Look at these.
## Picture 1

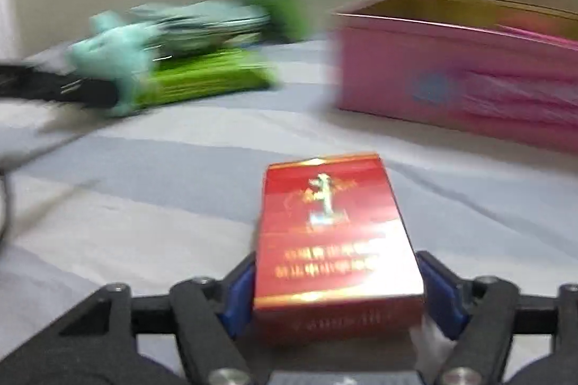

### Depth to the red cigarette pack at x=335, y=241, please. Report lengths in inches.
About 5 inches

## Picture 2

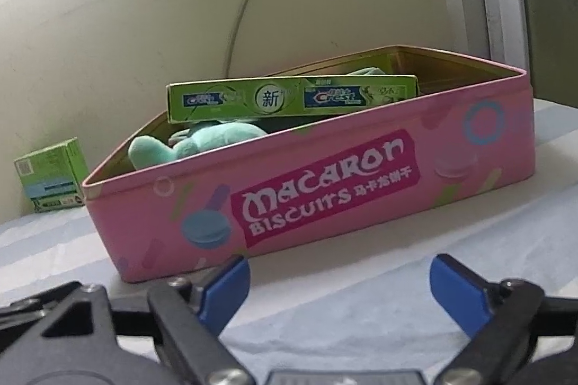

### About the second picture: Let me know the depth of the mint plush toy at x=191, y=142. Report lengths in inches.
About 10 inches

